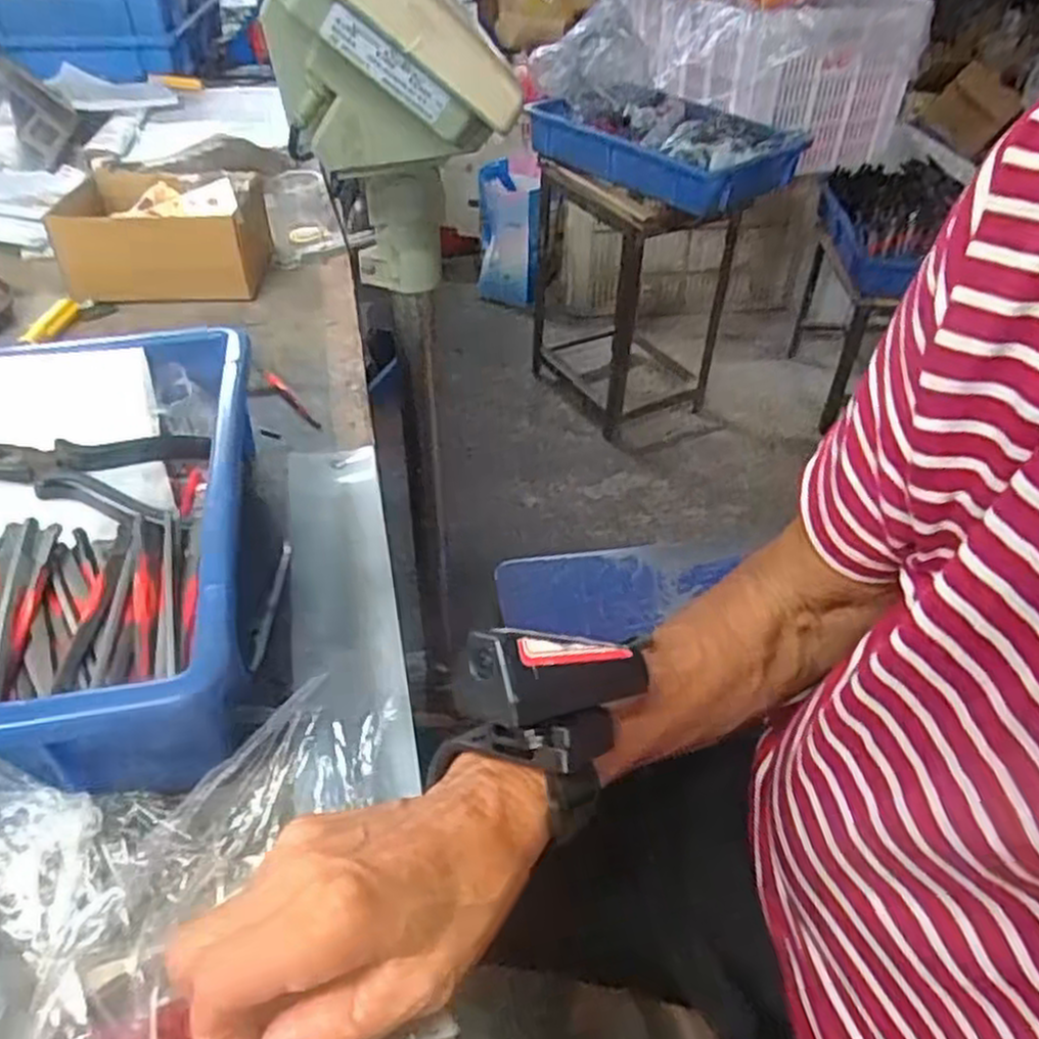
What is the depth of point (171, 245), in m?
0.641
